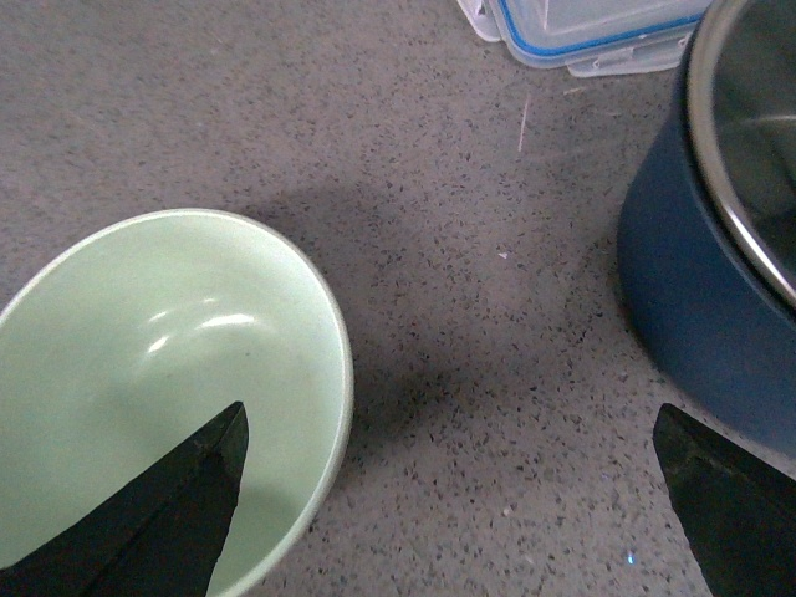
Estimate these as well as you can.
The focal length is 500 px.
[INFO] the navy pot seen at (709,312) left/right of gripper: right
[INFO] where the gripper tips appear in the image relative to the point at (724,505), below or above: above
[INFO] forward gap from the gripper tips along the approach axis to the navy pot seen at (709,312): 1.6 in
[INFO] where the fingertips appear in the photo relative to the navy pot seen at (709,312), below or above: below
